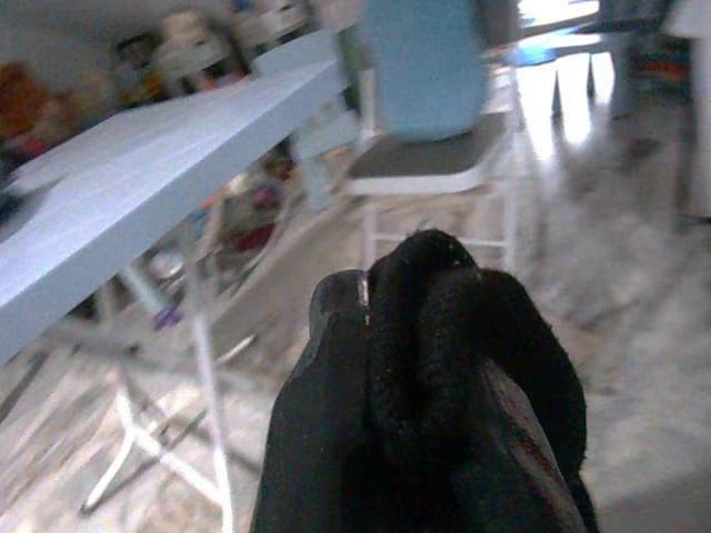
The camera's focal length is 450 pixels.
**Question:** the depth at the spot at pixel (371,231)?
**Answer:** 1256 millimetres.

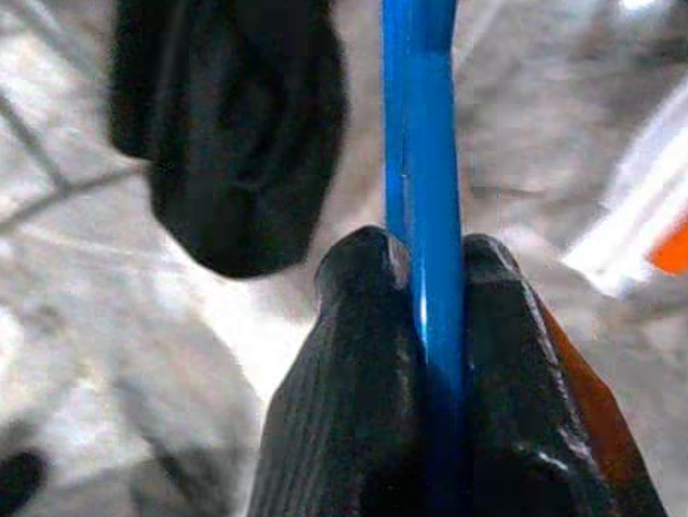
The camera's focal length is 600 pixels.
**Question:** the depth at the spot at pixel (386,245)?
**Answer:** 84 millimetres.

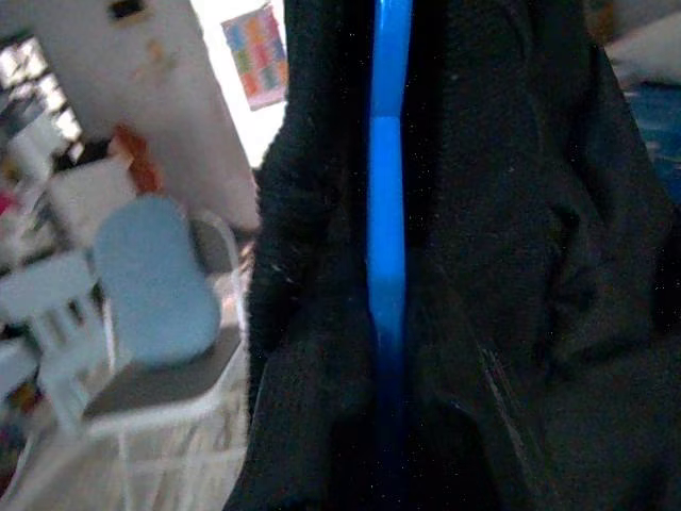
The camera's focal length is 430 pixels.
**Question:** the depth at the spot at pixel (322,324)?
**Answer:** 65 millimetres.

